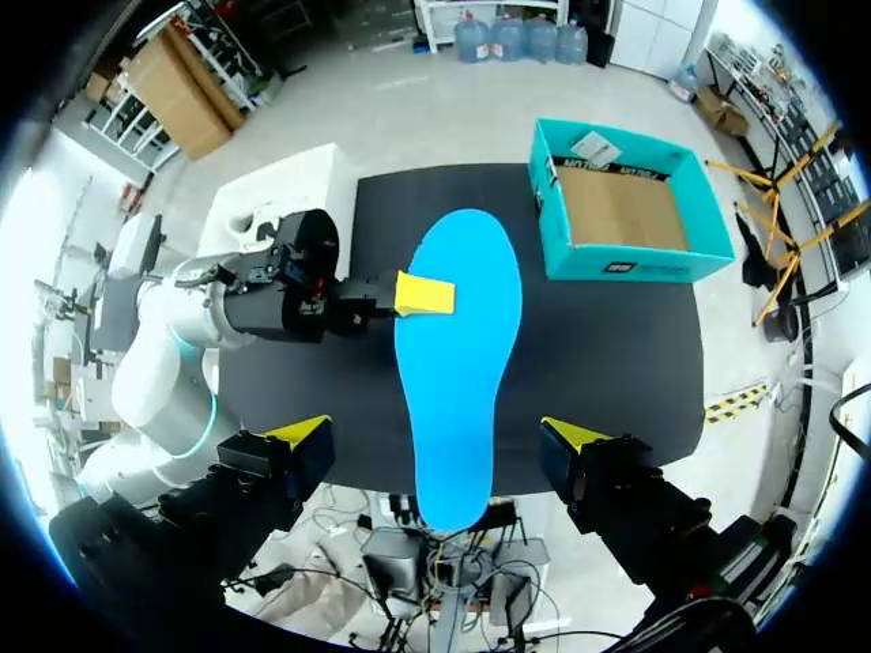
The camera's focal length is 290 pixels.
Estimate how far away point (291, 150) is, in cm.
173.8
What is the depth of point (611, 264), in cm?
42.6
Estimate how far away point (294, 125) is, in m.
1.81
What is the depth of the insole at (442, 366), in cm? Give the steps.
Physical size ≈ 7.1 cm
Edges: (398, 359), (501, 377)
Apparent size = √((501 − 398)² + (377 − 359)²) = 105 px
Distance from the camera = focal length × physical size / apparent size = 290 × 7.1 / 105 = 19.6 cm
